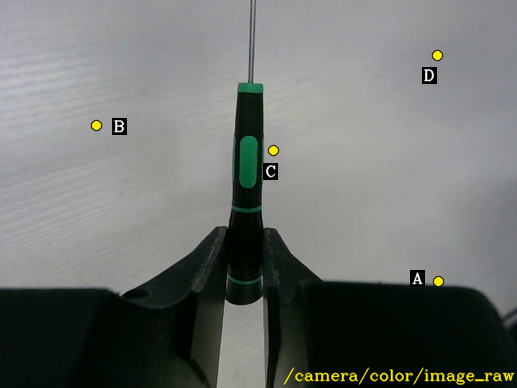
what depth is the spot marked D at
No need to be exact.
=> about 11 in
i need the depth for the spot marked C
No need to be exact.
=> about 9 in
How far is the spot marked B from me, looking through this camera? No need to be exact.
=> about 7 in
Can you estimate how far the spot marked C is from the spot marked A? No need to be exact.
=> about 9 in
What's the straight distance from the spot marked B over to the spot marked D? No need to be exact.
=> about 11 in
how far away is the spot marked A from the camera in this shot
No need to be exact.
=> about 12 in
